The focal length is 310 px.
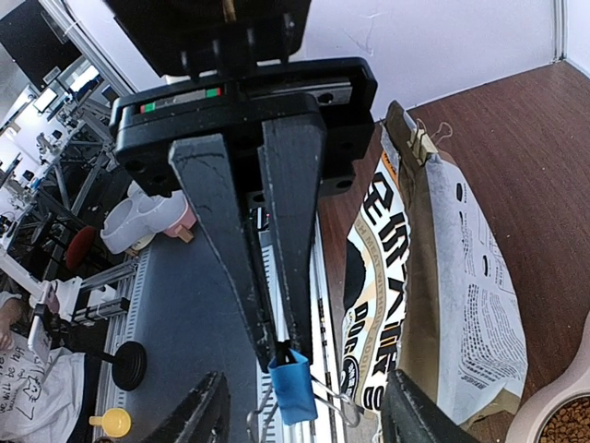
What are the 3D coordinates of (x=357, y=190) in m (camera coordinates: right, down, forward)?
(0.105, -0.053, 0.568)

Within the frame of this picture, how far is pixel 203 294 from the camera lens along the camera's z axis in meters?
0.581

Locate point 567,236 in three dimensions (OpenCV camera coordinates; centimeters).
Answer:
(38.7, 2.5, 33.7)

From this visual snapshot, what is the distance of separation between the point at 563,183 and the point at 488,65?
1.245 ft

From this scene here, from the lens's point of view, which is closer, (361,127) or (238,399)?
(361,127)

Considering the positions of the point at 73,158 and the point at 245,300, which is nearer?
the point at 245,300

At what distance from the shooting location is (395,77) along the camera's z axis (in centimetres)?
62.9

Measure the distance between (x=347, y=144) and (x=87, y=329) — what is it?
0.908 meters

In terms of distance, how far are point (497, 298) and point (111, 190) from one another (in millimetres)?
3924

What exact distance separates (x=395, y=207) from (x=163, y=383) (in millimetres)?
520

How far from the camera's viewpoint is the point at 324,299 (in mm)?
470

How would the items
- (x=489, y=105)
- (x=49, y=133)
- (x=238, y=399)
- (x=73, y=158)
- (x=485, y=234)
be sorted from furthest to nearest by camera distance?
(x=73, y=158) > (x=49, y=133) > (x=489, y=105) > (x=238, y=399) > (x=485, y=234)

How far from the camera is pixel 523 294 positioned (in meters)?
0.334

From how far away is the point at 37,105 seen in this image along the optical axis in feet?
8.719

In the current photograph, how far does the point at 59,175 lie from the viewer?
2816mm

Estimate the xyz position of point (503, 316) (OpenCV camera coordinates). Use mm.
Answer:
(172, 81, 217)

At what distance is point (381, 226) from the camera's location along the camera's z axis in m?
0.276

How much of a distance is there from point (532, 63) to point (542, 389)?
2.314ft

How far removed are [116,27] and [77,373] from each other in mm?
917

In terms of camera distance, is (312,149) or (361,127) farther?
(361,127)

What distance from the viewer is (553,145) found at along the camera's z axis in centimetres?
42.0

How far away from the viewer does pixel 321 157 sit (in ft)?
0.310

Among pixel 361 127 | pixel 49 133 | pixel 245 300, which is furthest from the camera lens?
pixel 49 133
